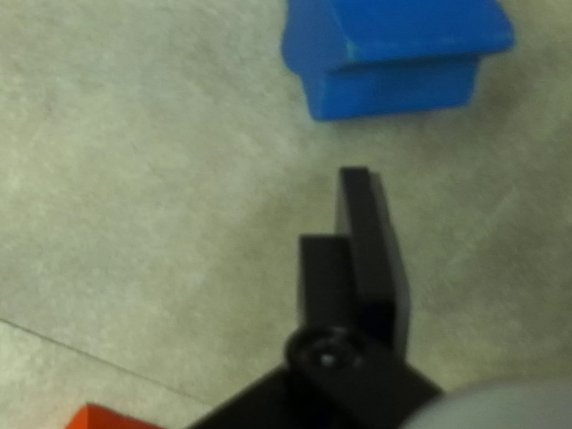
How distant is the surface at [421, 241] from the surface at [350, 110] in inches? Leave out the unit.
3.0

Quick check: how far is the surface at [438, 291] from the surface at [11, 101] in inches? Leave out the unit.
5.7

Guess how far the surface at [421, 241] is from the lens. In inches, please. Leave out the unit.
10.1

